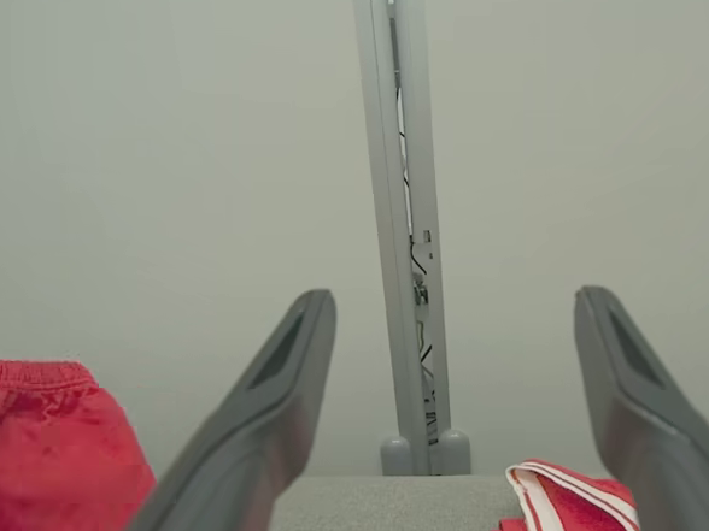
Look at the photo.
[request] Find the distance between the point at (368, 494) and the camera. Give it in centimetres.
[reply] 43.8 centimetres.
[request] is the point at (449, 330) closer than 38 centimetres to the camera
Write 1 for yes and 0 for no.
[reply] 0
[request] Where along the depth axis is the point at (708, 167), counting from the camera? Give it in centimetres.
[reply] 58.3 centimetres.
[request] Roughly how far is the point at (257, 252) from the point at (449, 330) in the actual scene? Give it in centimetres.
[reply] 23.9 centimetres.
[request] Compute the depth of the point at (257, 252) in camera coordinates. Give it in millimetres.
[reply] 709 millimetres.
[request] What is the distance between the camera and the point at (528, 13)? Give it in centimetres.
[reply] 58.9 centimetres.
